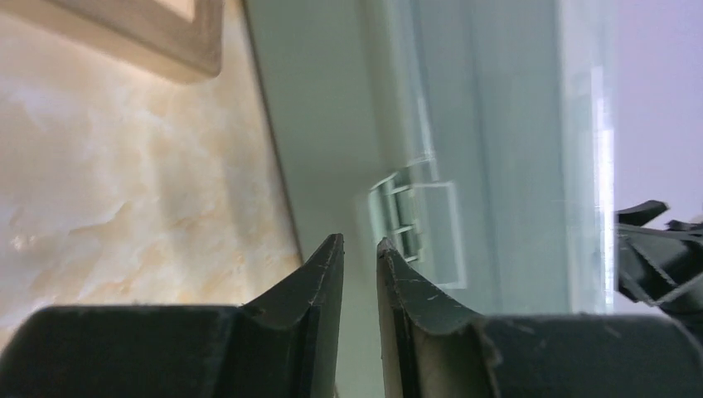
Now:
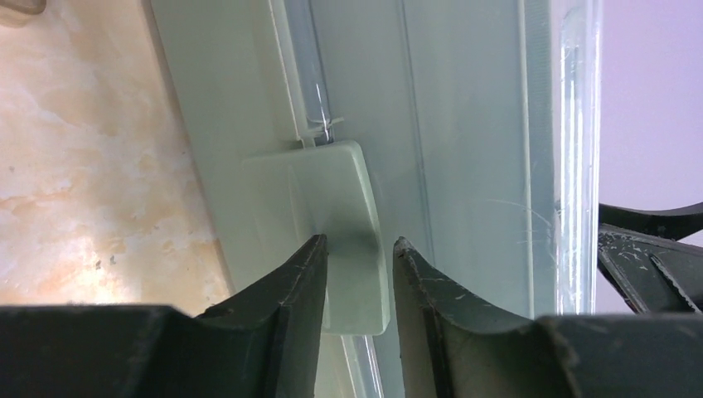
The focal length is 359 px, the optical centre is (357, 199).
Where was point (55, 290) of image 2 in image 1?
[209, 295]
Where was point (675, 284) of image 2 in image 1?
[646, 257]
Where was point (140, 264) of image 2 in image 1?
[253, 273]
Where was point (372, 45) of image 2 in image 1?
[456, 98]
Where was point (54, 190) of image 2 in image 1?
[206, 211]
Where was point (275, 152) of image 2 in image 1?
[383, 175]
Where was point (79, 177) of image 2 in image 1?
[219, 200]
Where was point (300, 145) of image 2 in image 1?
[407, 169]
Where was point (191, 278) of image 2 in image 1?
hidden
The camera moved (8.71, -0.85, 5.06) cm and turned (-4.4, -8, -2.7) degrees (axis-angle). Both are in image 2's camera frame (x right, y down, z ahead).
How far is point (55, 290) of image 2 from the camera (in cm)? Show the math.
Same point in image 1: (209, 295)
Lens distortion: small
With the camera's turn undone = (209, 295) rotated by (4.4, 8, 2.7) degrees = (263, 257)
Shift in x = 263 - 55 = 208 px
Pixels from centre = 263 - 357 = -94 px
Depth = (focal length * move right - pixels from centre * move ahead) / shift = (359 * 8.71 - (-94) * 5.06) / 208 = (3126.89 - (-475.64)) / 208 = 3602.53 / 208 = 17.3 cm
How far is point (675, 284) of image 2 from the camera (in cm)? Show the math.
Same point in image 1: (646, 257)
Lens distortion: small
With the camera's turn undone = (646, 257) rotated by (4.4, 8, 2.7) degrees = (732, 251)
Shift in x = 732 - 675 = 57 px
Pixels from centre = 732 - 357 = 375 px
Depth = (focal length * move right - pixels from centre * move ahead) / shift = (359 * 8.71 - 375 * 5.06) / 57 = (3126.89 - 1897.5) / 57 = 1229.39 / 57 = 21.6 cm
